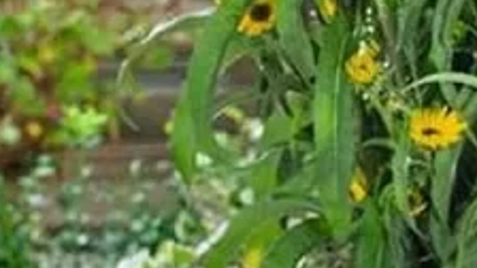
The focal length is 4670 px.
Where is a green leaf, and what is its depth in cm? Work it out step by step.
Location: (335, 124)
Endpoints: (335, 15), (337, 232)
Apparent span = sqrt((337 - 335)^2 + (232 - 15)^2) = 217 px
Real span: about 15.1 cm
Depth = focal length * real span / apparent span = 4670 * 15.1 / 217 = 325.0 cm
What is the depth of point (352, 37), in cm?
328.8
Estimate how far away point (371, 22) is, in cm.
330.9
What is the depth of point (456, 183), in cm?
332.6
